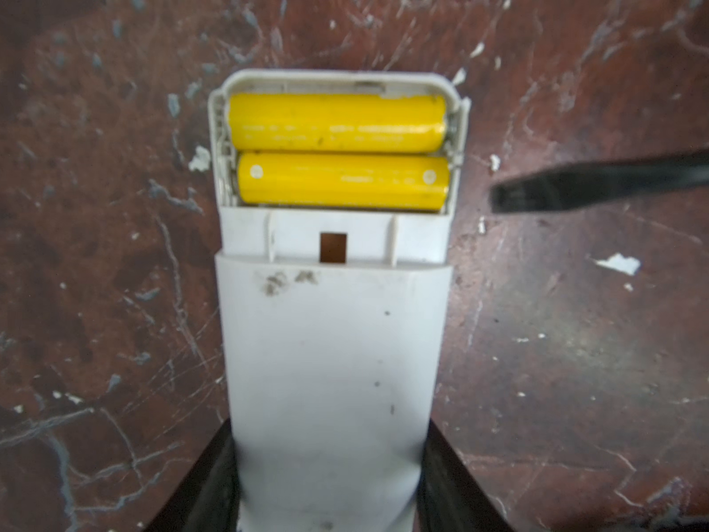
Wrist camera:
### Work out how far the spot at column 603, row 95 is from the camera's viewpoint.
3 in

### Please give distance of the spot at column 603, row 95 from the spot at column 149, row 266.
5 in

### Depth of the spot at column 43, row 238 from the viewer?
3 in

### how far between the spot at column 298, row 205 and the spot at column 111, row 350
3 in

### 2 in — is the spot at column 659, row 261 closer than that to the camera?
No

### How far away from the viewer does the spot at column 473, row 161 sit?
3 in

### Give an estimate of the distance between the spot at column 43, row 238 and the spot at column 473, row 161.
5 in

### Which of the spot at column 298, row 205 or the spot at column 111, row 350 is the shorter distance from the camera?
The spot at column 298, row 205

